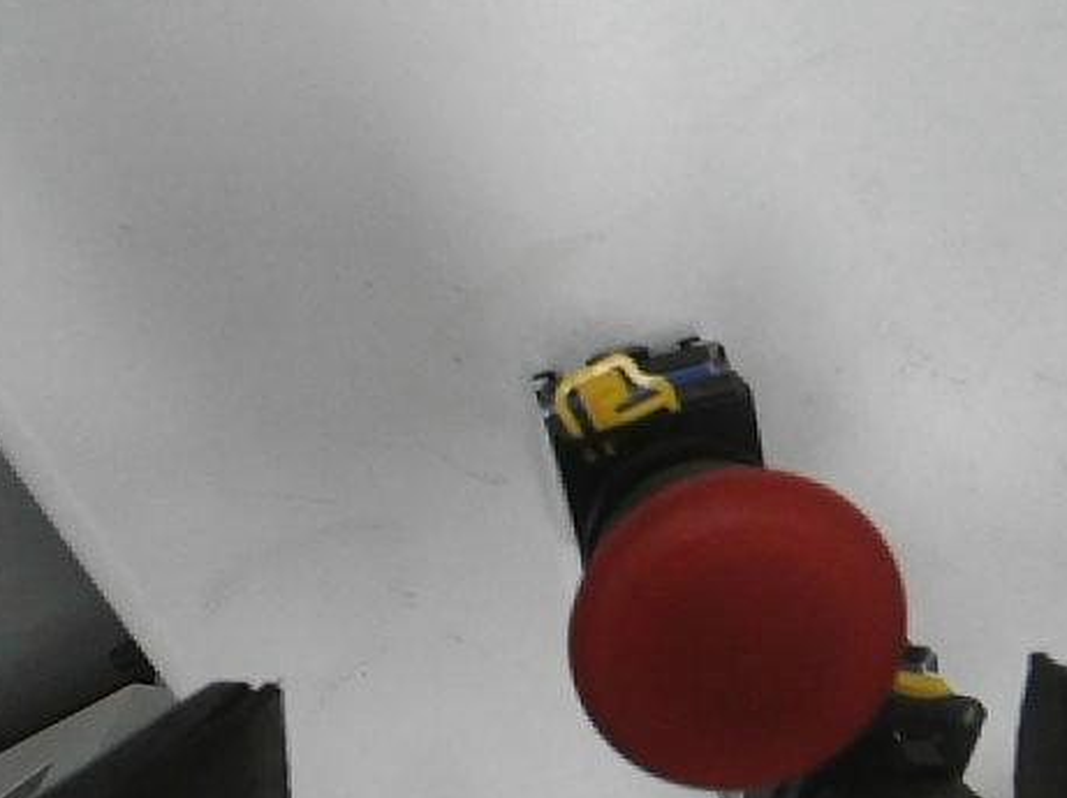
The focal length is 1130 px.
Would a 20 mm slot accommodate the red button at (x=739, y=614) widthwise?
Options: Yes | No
No

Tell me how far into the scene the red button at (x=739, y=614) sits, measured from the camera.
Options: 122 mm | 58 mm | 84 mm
122 mm

